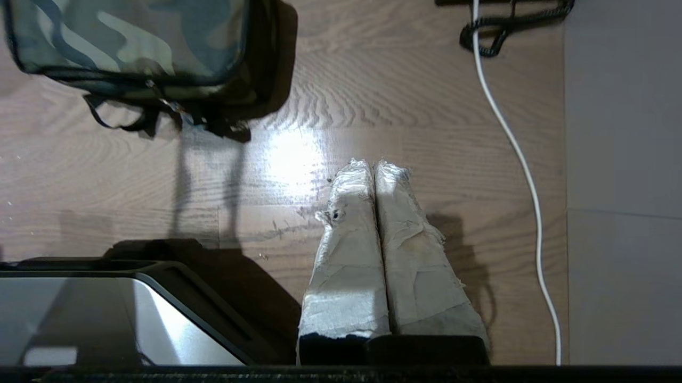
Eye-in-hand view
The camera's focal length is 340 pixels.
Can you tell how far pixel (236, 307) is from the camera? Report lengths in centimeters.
approximately 60.9 cm
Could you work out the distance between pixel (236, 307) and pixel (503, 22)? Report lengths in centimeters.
approximately 66.2 cm
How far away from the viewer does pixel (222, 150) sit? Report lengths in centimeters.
approximately 60.4 cm
